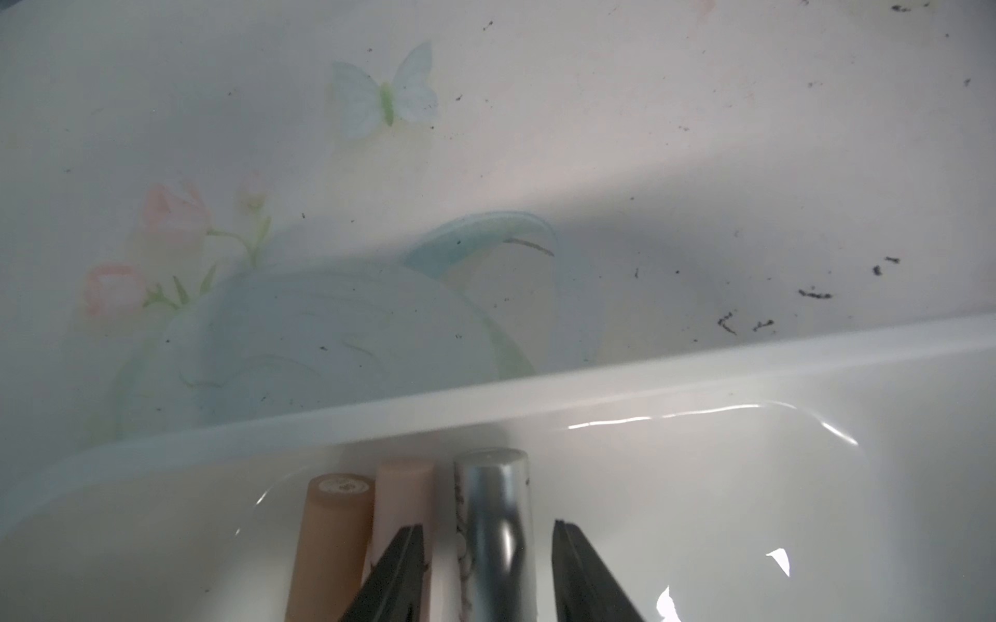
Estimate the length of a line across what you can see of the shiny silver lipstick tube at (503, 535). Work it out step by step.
Physical size ≈ 1.9 cm
Edge pixels: (462, 537), (533, 534)
Size in the image = √((533 − 462)² + (537 − 534)²) = 71 px
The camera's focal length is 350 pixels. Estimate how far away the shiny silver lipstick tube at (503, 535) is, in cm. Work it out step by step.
Distance = focal length × physical size / size in the image = 350 × 1.9 / 71 = 9.4 cm
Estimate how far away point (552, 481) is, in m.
0.12
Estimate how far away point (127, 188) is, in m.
0.14
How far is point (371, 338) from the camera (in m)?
0.13
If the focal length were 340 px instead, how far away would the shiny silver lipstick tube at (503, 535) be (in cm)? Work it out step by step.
Distance = focal length × physical size / size in the image = 340 × 1.9 / 71 = 9.1 cm
